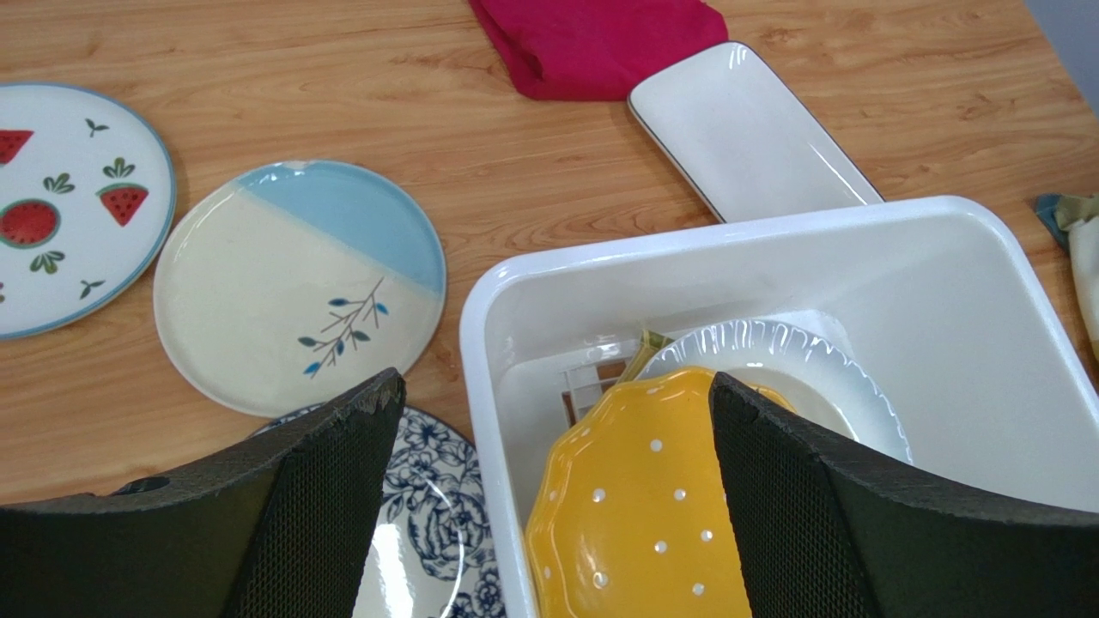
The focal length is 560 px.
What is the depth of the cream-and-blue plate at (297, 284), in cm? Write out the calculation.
True size ≈ 21.0 cm
Opposite edges: (158, 333), (435, 232)
Size in pixels = √((435 - 158)² + (333 - 232)²) = 295 px
Distance from the camera = focal length · true size / size in pixels = 560 · 21.0 / 295 = 39.9 cm
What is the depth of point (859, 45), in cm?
61.3
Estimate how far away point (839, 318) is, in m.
0.463
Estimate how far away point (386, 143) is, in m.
0.481
